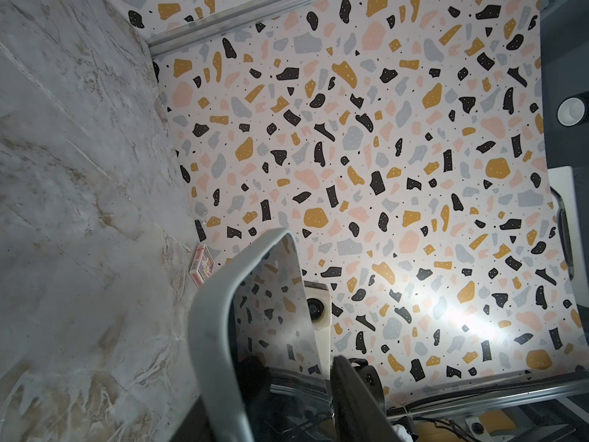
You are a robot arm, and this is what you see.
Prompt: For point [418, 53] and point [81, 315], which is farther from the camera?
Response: Point [418, 53].

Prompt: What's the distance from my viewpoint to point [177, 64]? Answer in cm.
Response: ~64.3 centimetres.

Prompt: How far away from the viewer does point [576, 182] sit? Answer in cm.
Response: ~180.8 centimetres.

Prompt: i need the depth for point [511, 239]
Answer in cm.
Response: ~71.0 centimetres.

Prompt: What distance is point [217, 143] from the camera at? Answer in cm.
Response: ~66.0 centimetres.

